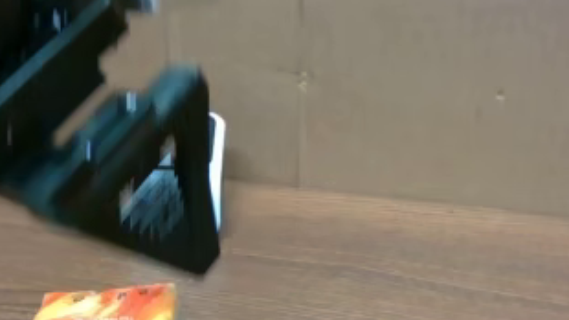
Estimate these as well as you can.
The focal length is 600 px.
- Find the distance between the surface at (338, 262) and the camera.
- 50.5 centimeters
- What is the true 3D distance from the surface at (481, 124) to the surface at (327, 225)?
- 18.0 centimeters
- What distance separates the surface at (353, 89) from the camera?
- 61.0 centimeters
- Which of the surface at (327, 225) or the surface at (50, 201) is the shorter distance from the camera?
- the surface at (50, 201)
